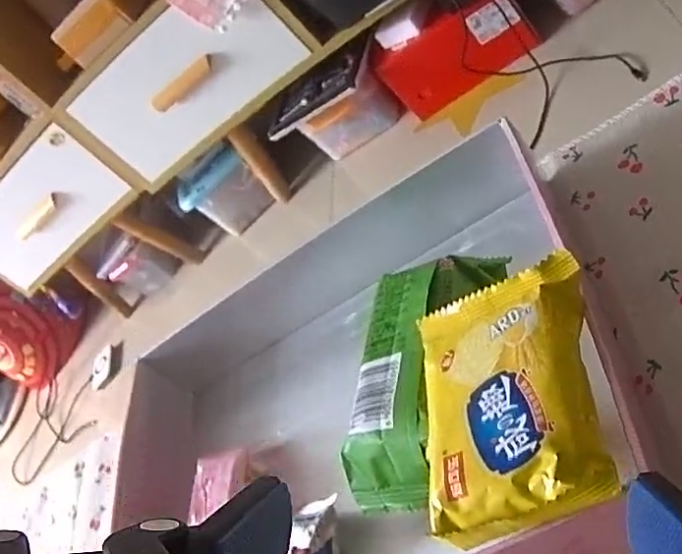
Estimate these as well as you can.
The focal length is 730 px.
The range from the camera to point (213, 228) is 137.3 cm.
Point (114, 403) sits 127.7 cm from the camera.
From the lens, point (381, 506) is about 26.6 cm away.
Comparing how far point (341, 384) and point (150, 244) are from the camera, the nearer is point (341, 384).
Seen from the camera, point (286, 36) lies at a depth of 101.2 cm.
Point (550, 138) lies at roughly 88.1 cm from the camera.
